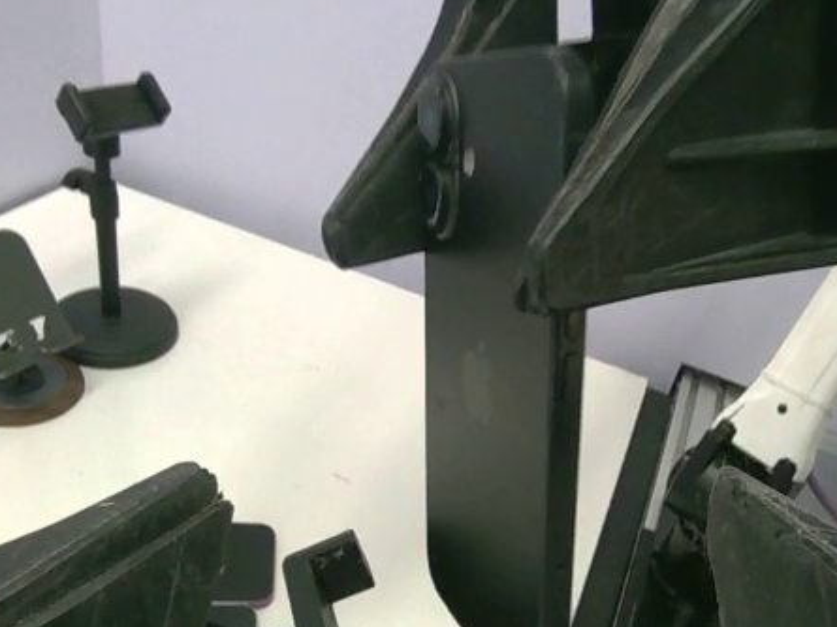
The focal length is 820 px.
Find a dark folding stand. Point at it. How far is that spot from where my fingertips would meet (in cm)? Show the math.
Where the fingertips would meet: at (460, 476), depth ≈ 14.9 cm
Dark folding stand: at (125, 321), depth ≈ 73.7 cm
Forward = object depth - fingertip depth = 73.7 - 14.9 = 58.8 cm
Right of the fingertips ≈ -32.3 cm
Down from the fingertips ≈ -7.5 cm
Distance = √(forward² + right² + down²) = √(58.8² + (-32.3)² + (-7.5)²) = 67.5 cm
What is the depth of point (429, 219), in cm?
20.4
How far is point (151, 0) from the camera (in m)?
0.874
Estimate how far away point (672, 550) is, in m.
0.609
